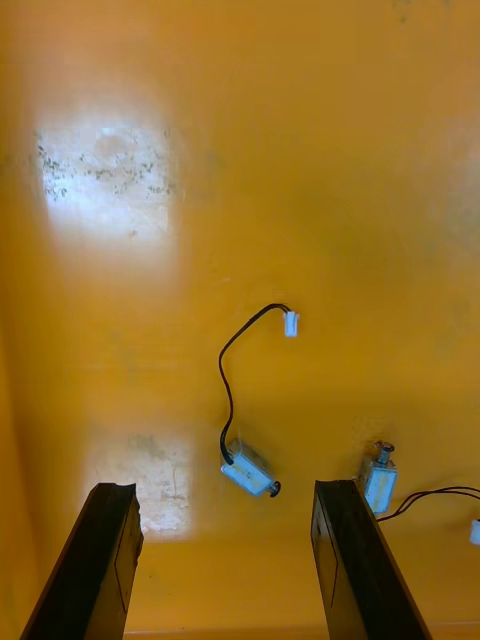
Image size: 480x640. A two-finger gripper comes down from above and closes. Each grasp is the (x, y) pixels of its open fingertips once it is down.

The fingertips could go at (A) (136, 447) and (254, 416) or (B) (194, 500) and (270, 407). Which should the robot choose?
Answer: B

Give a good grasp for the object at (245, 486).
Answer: [[218, 493], [278, 440]]

